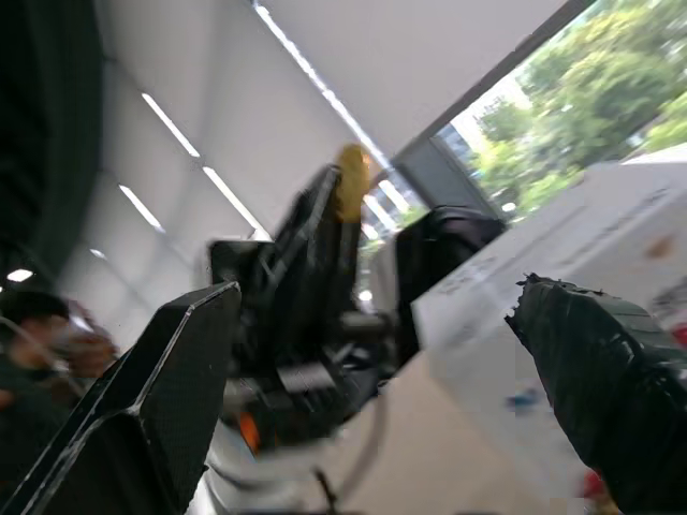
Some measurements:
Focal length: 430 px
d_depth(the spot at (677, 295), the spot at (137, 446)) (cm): 12
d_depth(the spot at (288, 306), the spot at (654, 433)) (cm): 8
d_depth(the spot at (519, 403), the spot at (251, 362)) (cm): 5
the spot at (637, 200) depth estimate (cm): 19
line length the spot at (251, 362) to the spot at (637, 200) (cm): 18
